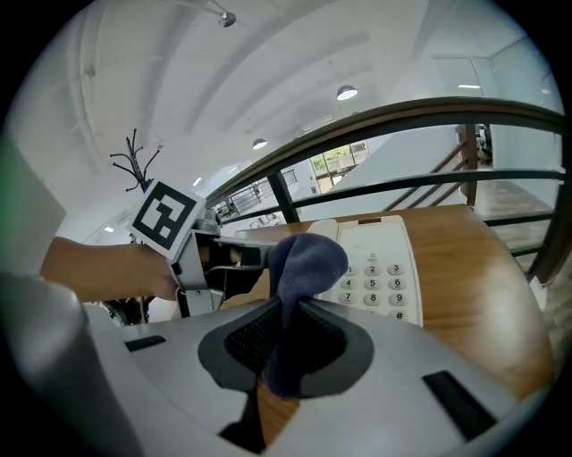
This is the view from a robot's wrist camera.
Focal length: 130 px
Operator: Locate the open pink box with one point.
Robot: no open pink box visible
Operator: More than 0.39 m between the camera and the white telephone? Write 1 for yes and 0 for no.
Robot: 0
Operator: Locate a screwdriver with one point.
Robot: screwdriver not found
